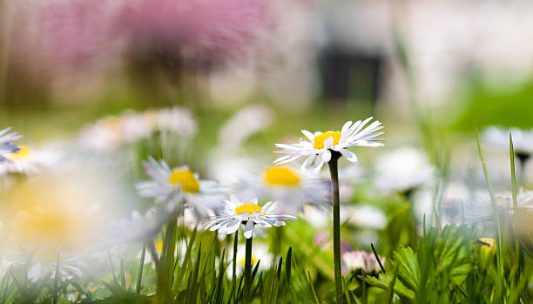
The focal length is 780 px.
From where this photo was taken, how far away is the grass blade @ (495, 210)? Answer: Depth: 0.193 metres.
